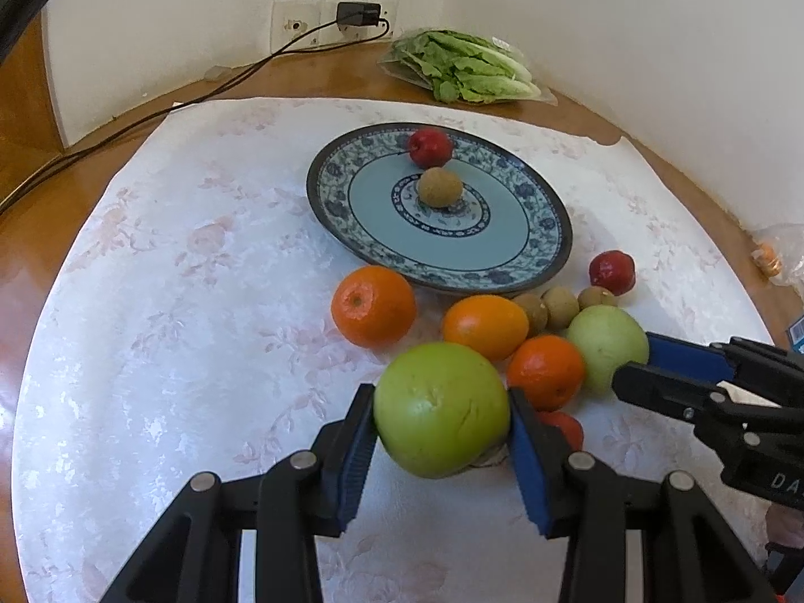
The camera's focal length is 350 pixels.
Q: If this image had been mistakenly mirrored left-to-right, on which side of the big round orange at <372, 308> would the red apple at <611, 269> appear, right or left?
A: left
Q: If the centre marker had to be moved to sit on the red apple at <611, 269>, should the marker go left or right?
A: right
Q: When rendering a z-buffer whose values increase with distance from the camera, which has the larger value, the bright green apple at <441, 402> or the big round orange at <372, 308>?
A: the big round orange
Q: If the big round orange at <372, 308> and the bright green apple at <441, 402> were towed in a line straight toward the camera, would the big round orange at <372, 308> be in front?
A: no
